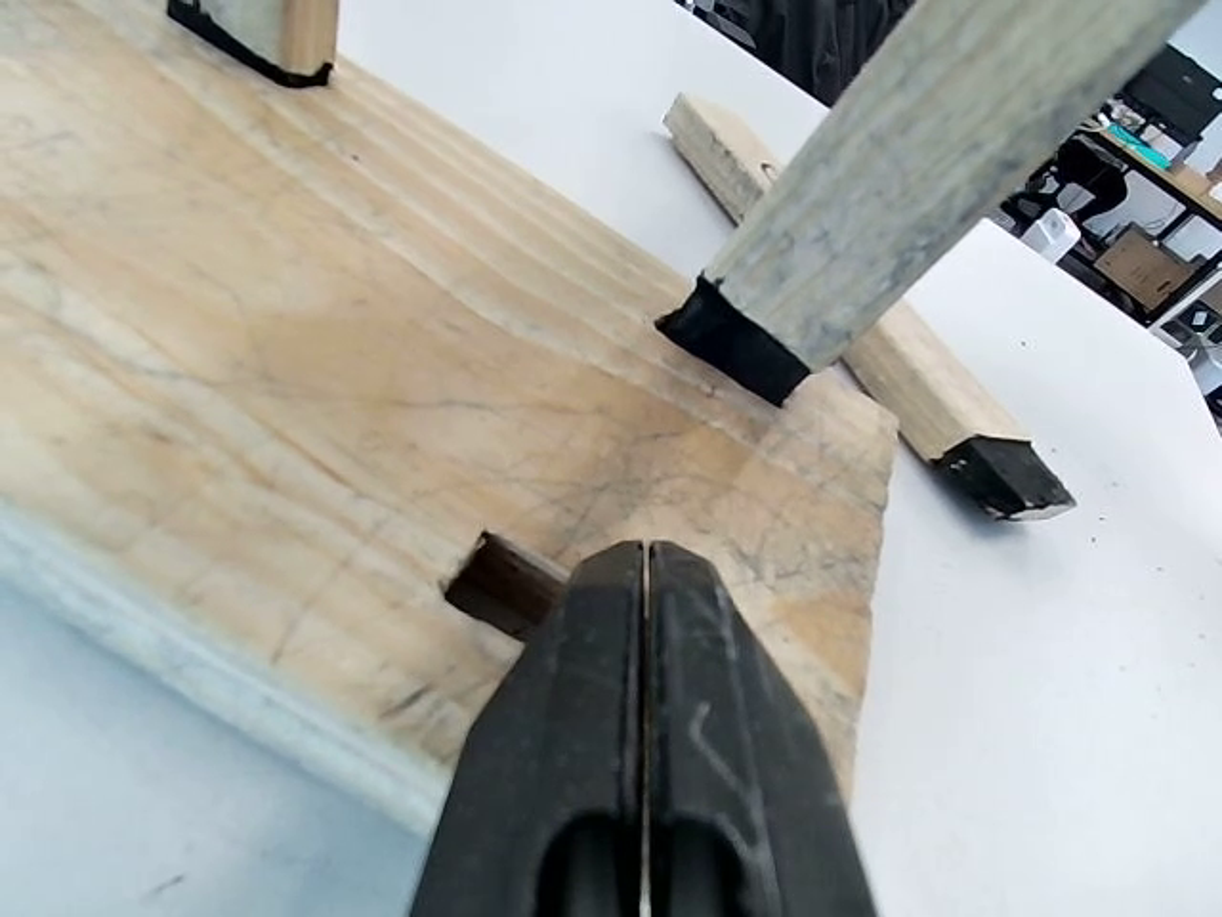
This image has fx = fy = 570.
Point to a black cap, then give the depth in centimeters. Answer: (x=745, y=339), 14.5 cm
